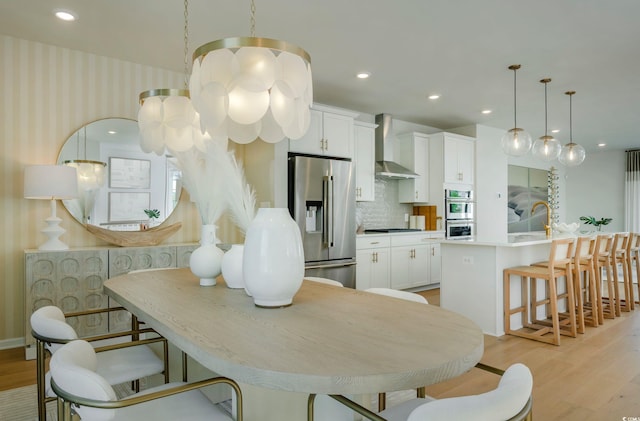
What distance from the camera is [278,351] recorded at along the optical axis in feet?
3.42

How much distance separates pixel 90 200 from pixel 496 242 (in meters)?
3.87

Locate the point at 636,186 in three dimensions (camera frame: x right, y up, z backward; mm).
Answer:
(7305, 554, -9117)

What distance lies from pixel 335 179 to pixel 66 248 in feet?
9.04

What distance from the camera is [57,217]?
357 cm

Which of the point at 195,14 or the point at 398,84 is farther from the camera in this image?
the point at 398,84

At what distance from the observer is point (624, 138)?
26.3 feet

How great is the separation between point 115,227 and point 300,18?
2648 mm

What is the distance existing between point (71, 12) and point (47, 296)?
2228 mm

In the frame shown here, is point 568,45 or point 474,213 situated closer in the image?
point 568,45

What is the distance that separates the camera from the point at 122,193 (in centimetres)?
398

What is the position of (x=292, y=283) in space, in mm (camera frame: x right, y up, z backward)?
(-101, -268, -1452)

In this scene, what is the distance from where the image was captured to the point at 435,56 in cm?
382

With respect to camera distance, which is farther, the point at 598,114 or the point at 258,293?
the point at 598,114

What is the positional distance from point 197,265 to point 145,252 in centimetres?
205

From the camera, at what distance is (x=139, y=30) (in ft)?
10.7

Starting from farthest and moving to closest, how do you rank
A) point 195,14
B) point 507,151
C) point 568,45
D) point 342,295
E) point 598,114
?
point 598,114, point 507,151, point 568,45, point 195,14, point 342,295

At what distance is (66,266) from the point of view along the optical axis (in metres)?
3.30

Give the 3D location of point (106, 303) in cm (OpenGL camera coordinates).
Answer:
(-187, -82, -347)

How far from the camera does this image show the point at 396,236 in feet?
18.0

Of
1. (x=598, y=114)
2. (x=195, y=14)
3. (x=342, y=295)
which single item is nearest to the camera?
(x=342, y=295)

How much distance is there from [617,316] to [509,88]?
2.93 metres

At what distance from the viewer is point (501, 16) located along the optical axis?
3.02 m
